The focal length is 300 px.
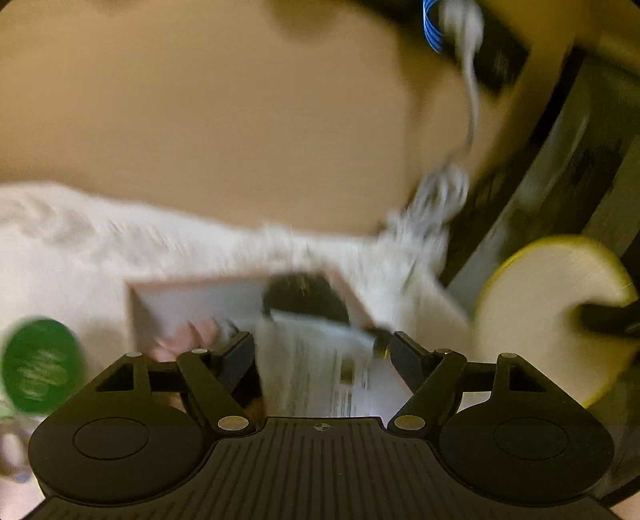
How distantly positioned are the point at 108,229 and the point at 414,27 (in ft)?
0.927

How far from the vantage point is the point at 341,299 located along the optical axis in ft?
0.697

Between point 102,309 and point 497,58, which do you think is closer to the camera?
point 102,309

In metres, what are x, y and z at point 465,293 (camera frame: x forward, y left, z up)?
(0.293, -0.153, -0.025)

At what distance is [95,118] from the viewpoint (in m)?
0.148

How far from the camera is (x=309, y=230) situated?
28.0 cm

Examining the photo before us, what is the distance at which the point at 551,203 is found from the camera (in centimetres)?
25.3

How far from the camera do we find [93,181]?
177 mm

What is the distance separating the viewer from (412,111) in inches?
9.10

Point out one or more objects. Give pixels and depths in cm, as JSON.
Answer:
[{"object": "white rug", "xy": [120, 236], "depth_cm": 18.0}]

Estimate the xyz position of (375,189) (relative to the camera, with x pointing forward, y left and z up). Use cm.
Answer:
(27.7, -5.2, 7.6)

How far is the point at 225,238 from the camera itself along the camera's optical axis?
233 mm

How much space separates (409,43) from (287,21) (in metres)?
0.101

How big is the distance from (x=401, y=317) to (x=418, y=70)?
23.3 centimetres

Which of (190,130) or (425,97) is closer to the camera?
(190,130)

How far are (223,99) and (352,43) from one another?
0.344 feet

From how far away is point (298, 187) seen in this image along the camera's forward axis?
0.251 metres

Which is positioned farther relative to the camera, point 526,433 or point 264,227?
point 264,227
